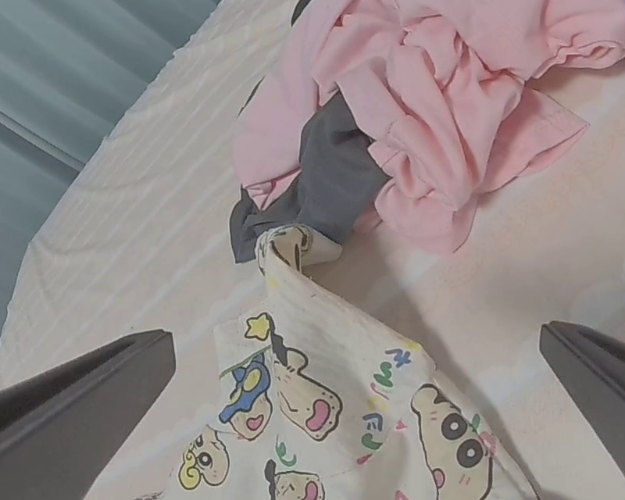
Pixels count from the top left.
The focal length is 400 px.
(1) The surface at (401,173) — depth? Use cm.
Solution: 21cm, roughly.
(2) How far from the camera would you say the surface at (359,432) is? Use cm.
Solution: The depth is 18cm.
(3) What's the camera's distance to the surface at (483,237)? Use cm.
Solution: The depth is 20cm.
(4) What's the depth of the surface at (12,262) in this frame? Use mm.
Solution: Close to 1672mm.
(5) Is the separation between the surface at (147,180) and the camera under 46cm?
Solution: Nope.
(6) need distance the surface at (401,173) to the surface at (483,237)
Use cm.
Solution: It comes to 5cm.
